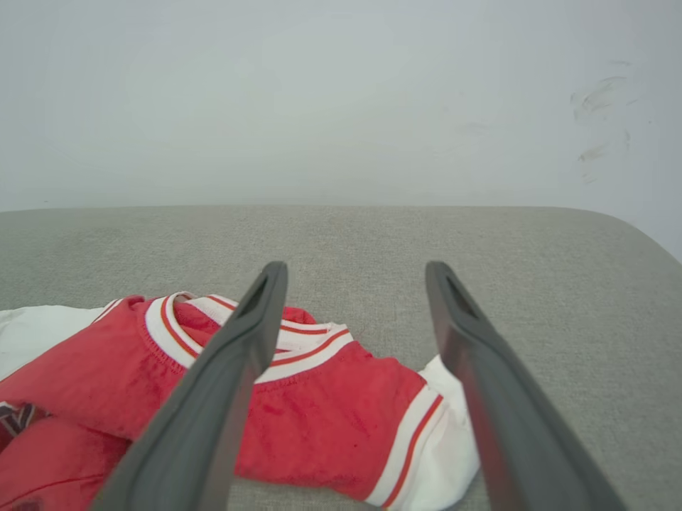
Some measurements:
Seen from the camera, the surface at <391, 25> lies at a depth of 517mm.
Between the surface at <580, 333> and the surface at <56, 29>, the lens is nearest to the surface at <580, 333>.
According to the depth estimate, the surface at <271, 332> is 86mm from the camera.
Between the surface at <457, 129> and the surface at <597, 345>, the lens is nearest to the surface at <597, 345>.
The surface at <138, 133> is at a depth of 655mm.
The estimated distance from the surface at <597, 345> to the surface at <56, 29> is 884mm.
